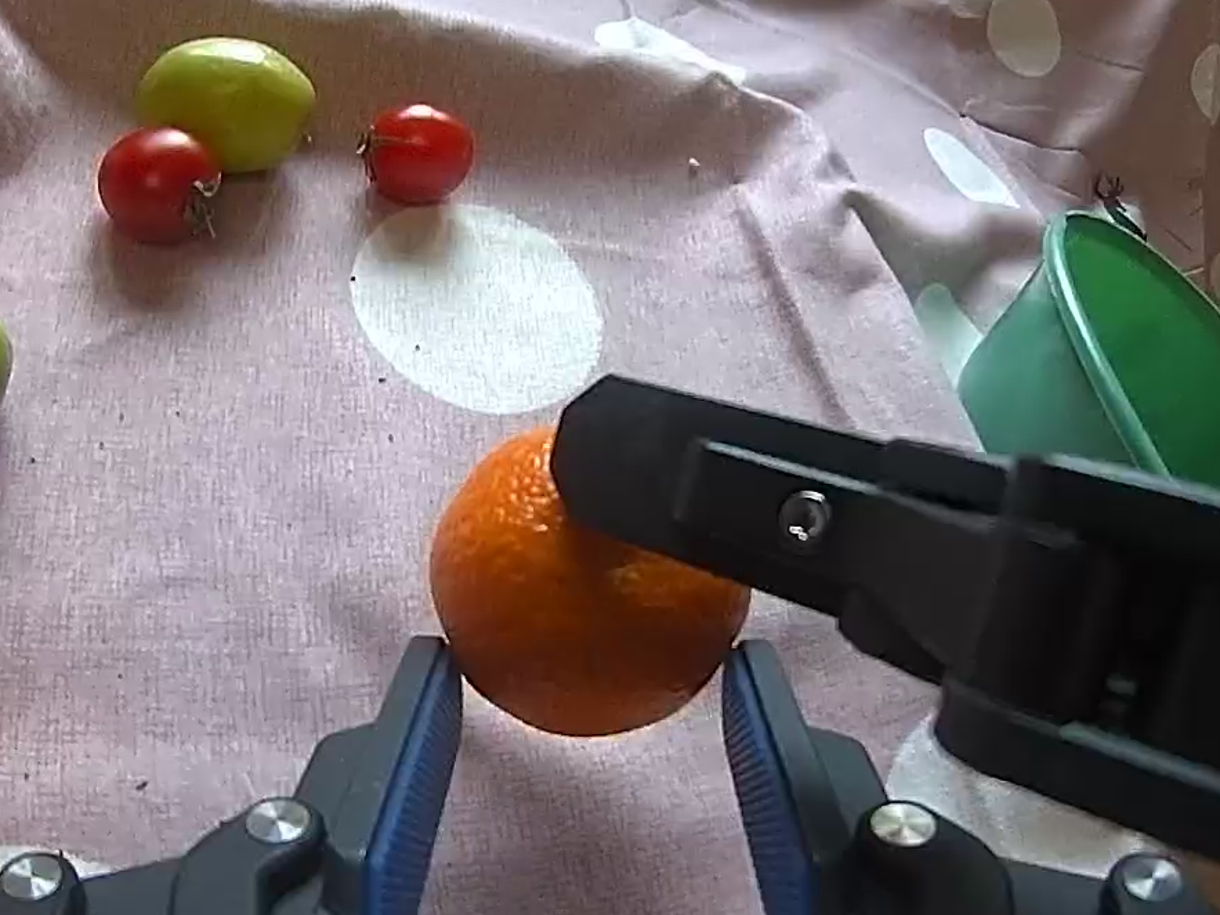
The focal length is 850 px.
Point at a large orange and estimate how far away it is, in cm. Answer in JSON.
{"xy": [587, 633], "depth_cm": 10.6}
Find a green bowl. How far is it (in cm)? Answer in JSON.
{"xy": [1133, 347], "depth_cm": 30.0}
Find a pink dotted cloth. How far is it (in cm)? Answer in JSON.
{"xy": [779, 10], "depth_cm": 41.5}
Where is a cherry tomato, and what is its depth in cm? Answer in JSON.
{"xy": [419, 154], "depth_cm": 20.7}
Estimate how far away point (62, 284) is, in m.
0.159
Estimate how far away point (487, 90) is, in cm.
23.2
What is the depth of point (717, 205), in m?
0.263
